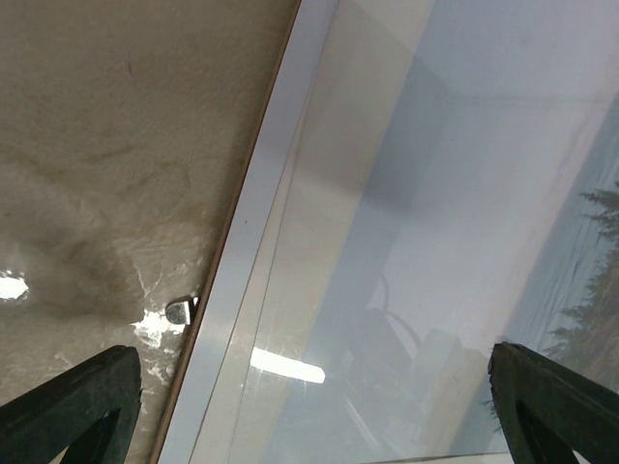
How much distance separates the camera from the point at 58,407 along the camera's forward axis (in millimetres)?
66

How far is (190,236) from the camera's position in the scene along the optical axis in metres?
0.108

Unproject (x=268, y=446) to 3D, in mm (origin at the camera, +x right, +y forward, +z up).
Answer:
(-16, 143, -81)

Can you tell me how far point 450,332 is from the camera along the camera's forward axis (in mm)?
162

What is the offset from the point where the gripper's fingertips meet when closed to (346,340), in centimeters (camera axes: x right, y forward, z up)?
(1.2, 4.6, -0.6)

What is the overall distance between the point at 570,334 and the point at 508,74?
0.143 metres

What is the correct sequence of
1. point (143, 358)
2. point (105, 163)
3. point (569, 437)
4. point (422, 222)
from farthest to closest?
point (422, 222), point (143, 358), point (105, 163), point (569, 437)

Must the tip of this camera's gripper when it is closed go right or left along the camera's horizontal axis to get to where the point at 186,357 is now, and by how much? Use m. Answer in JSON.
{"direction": "left", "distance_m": 0.041}

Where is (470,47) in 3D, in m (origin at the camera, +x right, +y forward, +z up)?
(0.052, 0.121, 0.060)

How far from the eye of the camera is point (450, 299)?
0.155 metres

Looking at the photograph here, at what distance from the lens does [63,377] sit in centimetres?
7.4

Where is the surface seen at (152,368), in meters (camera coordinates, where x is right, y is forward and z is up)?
(-0.049, 0.116, -0.042)

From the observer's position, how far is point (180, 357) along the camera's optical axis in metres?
0.119

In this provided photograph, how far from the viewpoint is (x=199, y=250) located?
11.0 centimetres

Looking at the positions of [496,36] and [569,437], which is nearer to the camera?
[569,437]

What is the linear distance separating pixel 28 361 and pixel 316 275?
0.280 ft

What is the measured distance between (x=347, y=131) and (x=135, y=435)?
4.65 inches

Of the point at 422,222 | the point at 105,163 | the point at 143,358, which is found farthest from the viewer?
the point at 422,222

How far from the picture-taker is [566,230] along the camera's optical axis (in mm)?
168

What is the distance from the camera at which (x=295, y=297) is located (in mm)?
127

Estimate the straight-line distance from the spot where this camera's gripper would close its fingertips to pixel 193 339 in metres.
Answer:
0.044

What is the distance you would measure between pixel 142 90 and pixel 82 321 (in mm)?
65

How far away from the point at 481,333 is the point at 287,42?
145 millimetres

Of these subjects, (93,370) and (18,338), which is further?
(18,338)

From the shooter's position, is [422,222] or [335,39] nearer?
[335,39]

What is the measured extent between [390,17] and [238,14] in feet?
0.145

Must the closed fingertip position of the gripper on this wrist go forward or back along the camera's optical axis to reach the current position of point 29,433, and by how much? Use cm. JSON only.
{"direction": "back", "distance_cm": 3.5}
